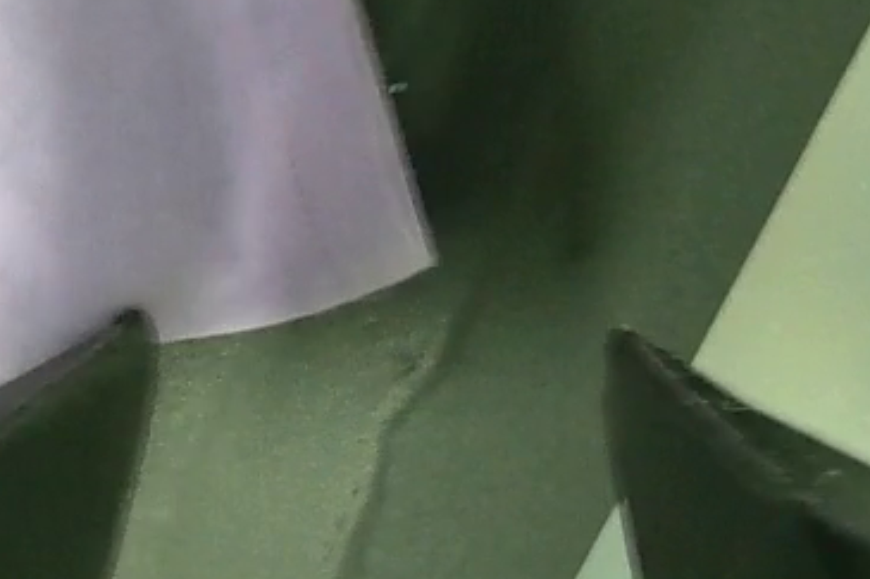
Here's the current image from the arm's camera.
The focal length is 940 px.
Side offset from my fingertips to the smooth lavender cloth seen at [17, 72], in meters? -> My estimate is 0.054 meters to the left.
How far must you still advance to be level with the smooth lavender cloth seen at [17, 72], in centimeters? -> It's 2.6 centimeters.
